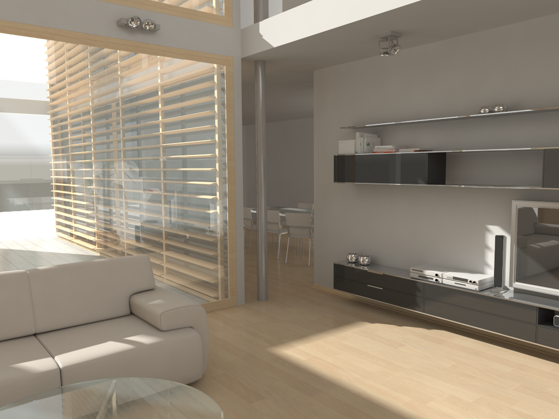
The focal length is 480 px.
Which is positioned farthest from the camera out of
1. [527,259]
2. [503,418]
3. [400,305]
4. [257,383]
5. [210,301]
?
[210,301]

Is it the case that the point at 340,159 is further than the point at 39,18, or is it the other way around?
the point at 340,159

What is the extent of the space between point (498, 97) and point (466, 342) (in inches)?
83.9

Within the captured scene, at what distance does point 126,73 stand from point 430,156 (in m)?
2.88

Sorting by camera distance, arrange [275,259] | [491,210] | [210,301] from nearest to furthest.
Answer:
1. [491,210]
2. [210,301]
3. [275,259]

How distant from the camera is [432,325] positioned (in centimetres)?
466

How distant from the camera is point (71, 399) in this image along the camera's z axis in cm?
245

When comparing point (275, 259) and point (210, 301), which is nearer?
point (210, 301)

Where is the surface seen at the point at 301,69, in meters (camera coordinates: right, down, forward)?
(0.26, -1.69, 5.81)

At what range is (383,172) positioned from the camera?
479 centimetres

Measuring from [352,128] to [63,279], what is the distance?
3.34 meters

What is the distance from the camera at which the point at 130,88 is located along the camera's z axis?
14.7ft

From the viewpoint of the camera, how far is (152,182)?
15.3 feet

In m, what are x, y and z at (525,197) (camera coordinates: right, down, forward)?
(2.05, -0.10, 4.02)

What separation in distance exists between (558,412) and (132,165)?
3.84 metres

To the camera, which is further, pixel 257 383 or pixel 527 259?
pixel 527 259

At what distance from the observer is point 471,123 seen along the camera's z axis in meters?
4.36

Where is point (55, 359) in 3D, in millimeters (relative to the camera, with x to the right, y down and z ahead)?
(-1320, 886, 2853)

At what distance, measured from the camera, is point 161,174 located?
472 cm

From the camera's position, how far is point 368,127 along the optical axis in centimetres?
523

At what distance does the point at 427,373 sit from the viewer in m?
3.57

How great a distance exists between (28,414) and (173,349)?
1.01 meters

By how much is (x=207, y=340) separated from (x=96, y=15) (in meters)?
2.95
